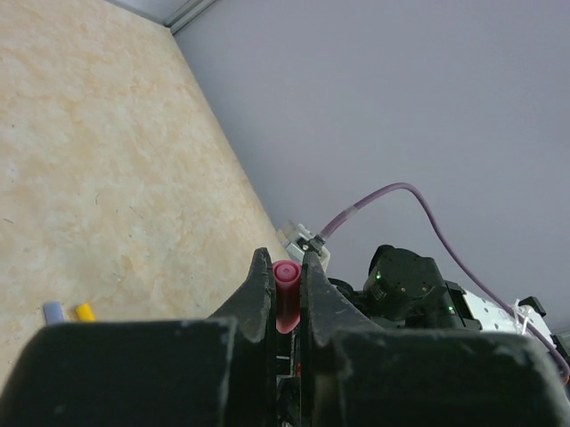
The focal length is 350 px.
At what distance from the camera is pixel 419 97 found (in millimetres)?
721

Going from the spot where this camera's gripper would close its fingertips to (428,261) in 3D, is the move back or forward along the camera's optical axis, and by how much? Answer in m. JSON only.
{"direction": "forward", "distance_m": 0.202}

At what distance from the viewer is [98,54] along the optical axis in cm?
52.4

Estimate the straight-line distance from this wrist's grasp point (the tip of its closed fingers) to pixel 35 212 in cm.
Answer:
31.7

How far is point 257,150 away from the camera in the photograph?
839mm

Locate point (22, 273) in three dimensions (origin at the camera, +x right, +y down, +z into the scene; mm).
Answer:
(-239, 53, 307)

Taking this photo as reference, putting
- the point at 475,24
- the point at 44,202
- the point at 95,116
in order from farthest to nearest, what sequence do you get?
the point at 475,24, the point at 95,116, the point at 44,202

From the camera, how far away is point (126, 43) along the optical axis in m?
0.605

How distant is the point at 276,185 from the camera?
847mm

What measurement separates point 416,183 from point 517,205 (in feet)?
0.679

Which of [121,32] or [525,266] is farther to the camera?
[525,266]

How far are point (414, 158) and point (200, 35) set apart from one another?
1.868 ft

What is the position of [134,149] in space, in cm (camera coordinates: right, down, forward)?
(-22.7, -9.6, 50.8)

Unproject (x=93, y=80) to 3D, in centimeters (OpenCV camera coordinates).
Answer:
(-28.0, -19.1, 49.2)

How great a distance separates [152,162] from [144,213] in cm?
9.9

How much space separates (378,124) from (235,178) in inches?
13.03

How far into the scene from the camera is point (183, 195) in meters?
0.561

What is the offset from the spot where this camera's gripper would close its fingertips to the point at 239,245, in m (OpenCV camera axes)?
(-0.095, 0.040, 0.498)

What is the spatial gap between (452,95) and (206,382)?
795 millimetres

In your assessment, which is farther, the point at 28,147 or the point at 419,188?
the point at 419,188

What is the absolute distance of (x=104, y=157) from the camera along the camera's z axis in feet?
1.474

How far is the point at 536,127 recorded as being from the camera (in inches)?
26.60

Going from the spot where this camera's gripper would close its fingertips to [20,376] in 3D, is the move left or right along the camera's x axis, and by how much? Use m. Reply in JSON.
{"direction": "left", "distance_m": 0.026}

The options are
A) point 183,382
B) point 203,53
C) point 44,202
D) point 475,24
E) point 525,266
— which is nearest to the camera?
point 183,382

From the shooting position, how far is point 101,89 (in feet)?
1.637

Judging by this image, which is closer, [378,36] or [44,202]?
[44,202]

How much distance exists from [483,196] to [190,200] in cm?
59.5
